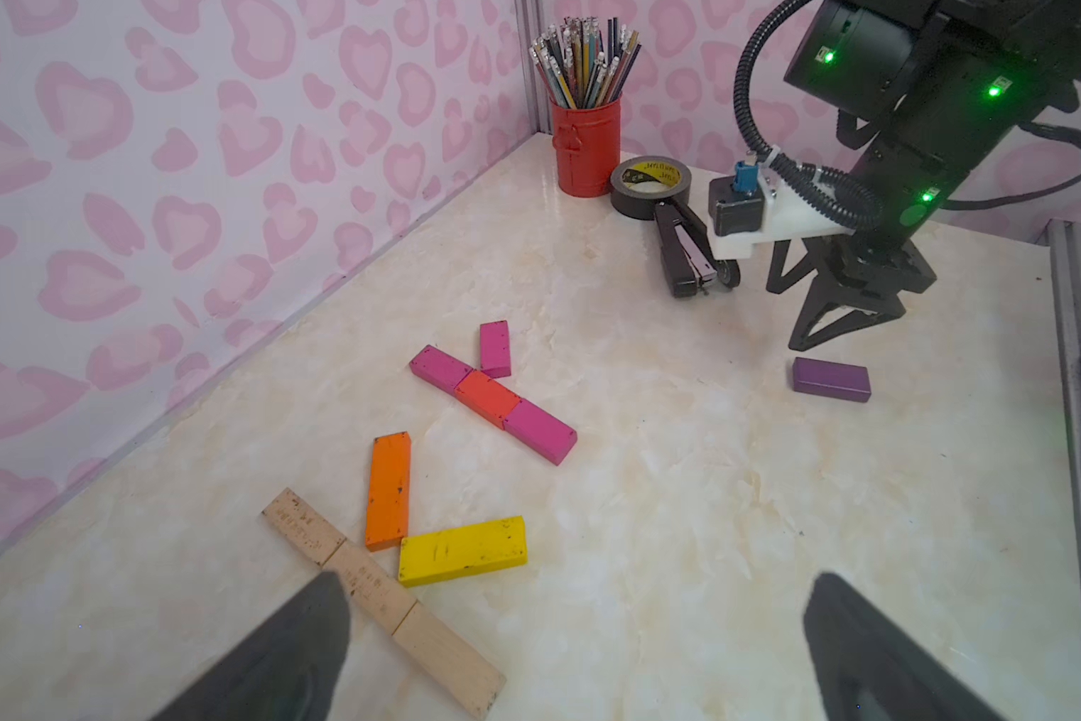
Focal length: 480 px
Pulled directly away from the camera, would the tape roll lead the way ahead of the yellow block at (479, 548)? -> yes
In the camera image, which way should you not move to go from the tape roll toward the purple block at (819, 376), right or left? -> left
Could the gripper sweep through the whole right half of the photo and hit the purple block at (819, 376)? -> yes
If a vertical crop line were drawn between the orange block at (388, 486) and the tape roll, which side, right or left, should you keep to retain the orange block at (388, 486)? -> left
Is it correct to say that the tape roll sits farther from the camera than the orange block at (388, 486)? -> yes
